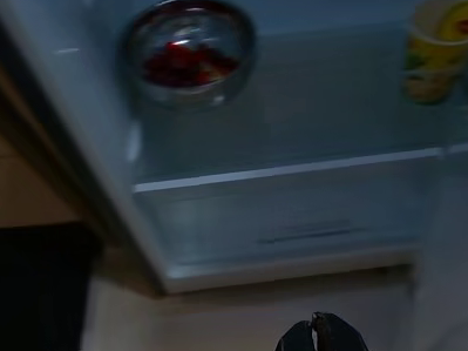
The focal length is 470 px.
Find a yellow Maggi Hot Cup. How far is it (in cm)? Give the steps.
Position in the image: (447, 26)
Opposite edges: (408, 27), (465, 63)
Apparent size = √((465 − 408)² + (63 − 27)²) = 67 px
Actual size ≈ 7.4 cm
Depth = focal length × actual size ÷ apparent size = 470 × 7.4 ÷ 67 = 51.9 cm
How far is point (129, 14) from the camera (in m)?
0.550
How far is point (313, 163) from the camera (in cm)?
56.6
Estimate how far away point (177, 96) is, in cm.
53.3
